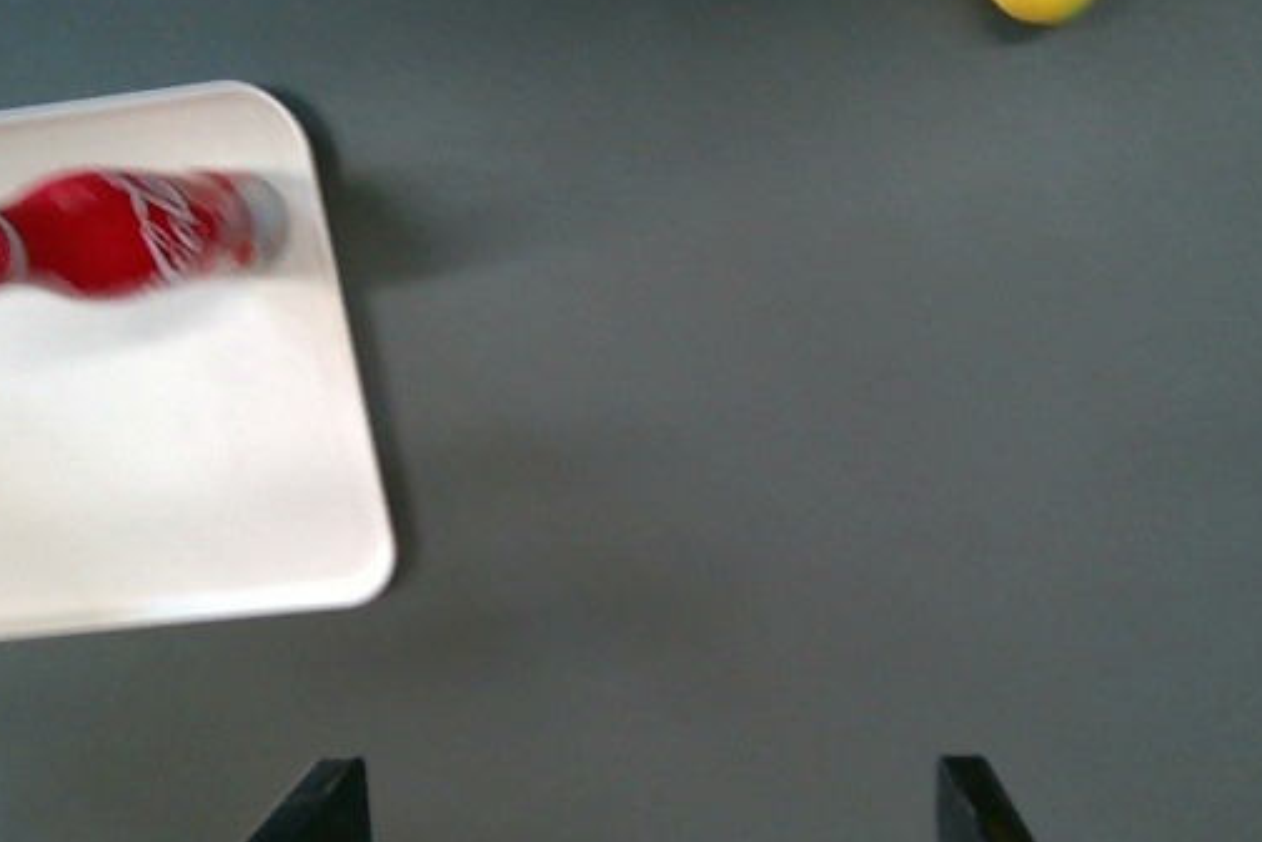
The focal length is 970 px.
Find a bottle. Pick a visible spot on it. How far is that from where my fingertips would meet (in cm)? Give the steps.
Where the fingertips would meet: pixel (642, 774), depth ≈ 15.5 cm
Bottle: pixel (103, 231), depth ≈ 35.3 cm
Forward = object depth - fingertip depth = 35.3 - 15.5 = 19.8 cm
Right of the fingertips ≈ -21.1 cm
Down from the fingertips ≈ -13.1 cm
Total distance = sqrt(forward^2 + right^2 + down^2) = sqrt(19.8^2 + (-21.1)^2 + (-13.1)^2) = 31.8 cm
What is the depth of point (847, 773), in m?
0.537
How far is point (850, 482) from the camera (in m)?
0.494
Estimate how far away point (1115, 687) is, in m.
0.519
